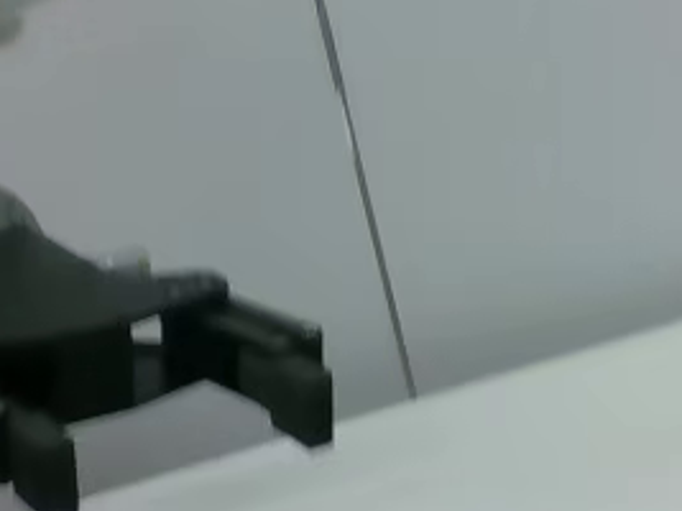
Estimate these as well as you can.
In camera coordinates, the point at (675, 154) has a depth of 88.5 centimeters.
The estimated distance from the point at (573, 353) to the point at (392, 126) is 17.4 centimeters.
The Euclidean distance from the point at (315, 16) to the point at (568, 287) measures 21.5 centimeters.
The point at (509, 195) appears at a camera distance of 88.4 centimeters.
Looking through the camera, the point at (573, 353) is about 90.9 centimeters away.
